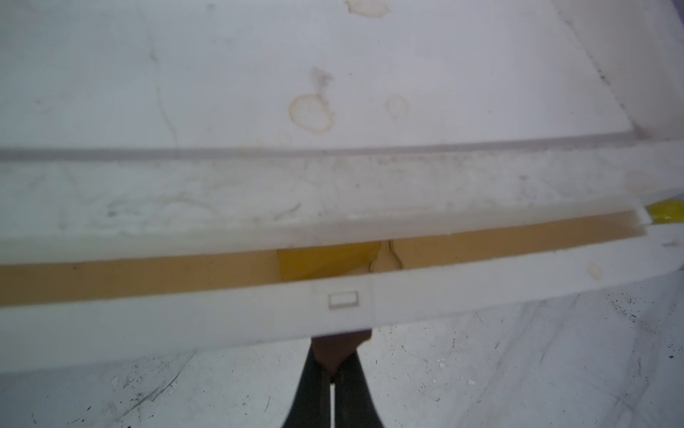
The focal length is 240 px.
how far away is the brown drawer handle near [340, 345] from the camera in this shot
Roughly 7.9 centimetres.
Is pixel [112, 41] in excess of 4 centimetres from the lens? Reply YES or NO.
YES.
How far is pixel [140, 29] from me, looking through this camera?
Roughly 7.3 centimetres.
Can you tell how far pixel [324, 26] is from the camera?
Roughly 8.4 centimetres.
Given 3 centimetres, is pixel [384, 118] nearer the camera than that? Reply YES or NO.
NO.
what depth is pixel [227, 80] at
Roughly 7.0 centimetres.
